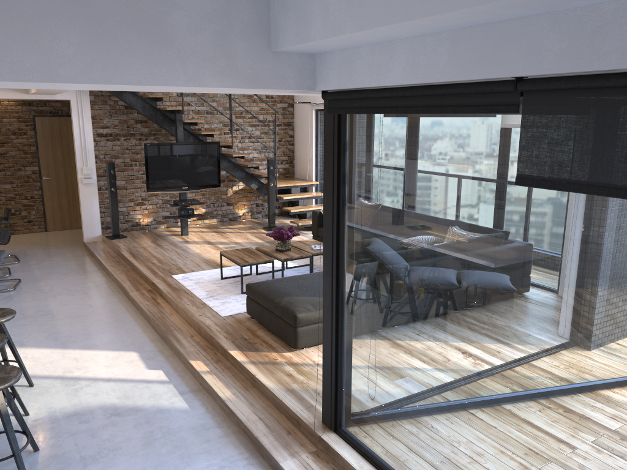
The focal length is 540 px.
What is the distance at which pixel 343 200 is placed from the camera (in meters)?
3.04

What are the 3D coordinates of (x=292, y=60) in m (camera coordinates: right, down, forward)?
(-0.10, -0.93, 2.77)

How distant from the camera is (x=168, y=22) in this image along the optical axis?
242 cm

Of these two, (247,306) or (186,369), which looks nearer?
(186,369)

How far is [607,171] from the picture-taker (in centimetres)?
165

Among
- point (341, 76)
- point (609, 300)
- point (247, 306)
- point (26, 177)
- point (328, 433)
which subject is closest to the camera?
point (609, 300)

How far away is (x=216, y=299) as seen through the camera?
19.0 feet

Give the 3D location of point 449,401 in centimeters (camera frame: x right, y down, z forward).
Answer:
(63, 73, 251)

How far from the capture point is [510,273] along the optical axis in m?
2.12

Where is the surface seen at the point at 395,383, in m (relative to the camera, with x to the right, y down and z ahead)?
(0.43, 0.73, 2.84)

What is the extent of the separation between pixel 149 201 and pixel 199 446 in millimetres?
6408

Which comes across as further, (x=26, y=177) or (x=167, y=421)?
(x=26, y=177)

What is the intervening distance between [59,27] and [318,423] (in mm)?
2626

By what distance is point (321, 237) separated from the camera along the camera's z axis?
25.5 ft

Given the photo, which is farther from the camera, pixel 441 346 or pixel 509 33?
pixel 441 346

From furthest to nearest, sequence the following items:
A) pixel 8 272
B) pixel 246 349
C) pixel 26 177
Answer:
1. pixel 26 177
2. pixel 8 272
3. pixel 246 349

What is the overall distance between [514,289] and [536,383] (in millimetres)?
367

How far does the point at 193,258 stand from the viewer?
7491mm

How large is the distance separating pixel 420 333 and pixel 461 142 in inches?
37.0

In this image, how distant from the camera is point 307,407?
3.67 metres

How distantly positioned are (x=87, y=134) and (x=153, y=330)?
4.46 meters

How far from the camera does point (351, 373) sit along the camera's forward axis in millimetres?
3195

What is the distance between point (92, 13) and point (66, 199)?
8800 millimetres
